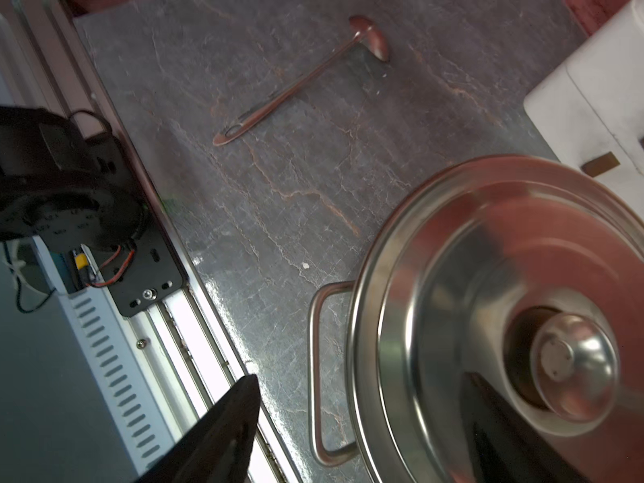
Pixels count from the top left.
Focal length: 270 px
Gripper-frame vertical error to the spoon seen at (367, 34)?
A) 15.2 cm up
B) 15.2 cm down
A

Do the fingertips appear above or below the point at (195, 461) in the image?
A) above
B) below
A

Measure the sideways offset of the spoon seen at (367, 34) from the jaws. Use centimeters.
1.2 cm to the right.

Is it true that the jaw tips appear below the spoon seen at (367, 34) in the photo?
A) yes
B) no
A

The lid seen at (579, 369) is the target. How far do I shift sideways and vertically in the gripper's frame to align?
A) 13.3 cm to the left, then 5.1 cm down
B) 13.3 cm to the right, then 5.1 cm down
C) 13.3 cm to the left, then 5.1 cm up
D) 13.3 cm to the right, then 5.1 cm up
B

